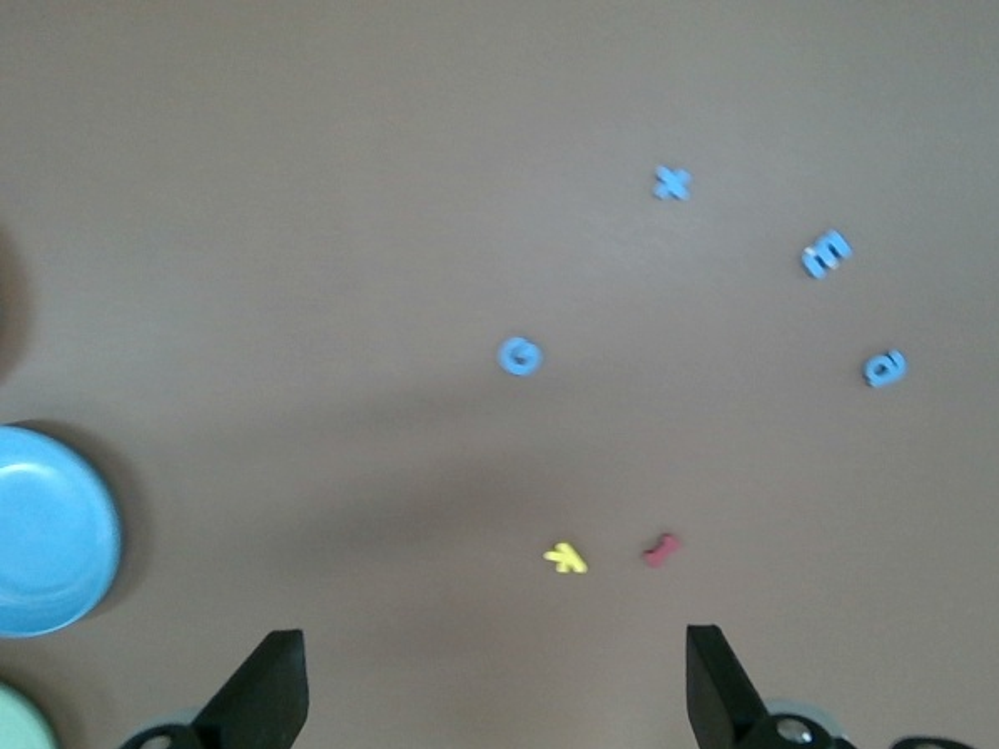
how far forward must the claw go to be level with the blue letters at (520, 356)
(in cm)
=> 41.1
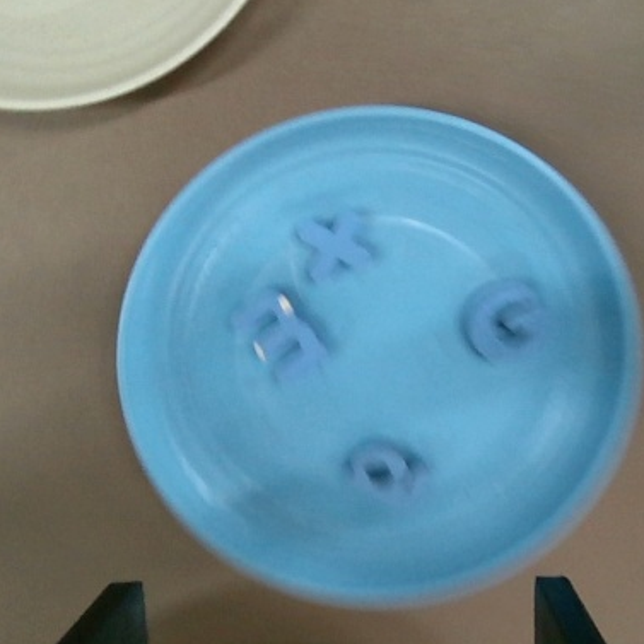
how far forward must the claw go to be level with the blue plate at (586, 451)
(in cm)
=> 10.8
